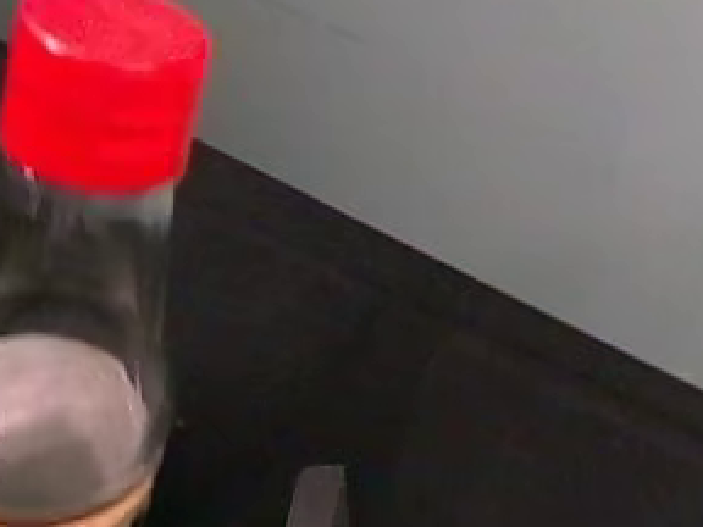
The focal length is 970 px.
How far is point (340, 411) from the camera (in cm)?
33.5
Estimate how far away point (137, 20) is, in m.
0.147
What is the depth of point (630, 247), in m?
0.748
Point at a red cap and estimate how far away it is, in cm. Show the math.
Location: (103, 76)
Edges: (8, 69), (197, 108)
Size in pixels = sqrt((197 - 8)**2 + (108 - 69)**2) = 193 px
Actual size ~ 2.7 cm
Depth = focal length * actual size / size in pixels = 970 * 2.7 / 193 = 13.6 cm
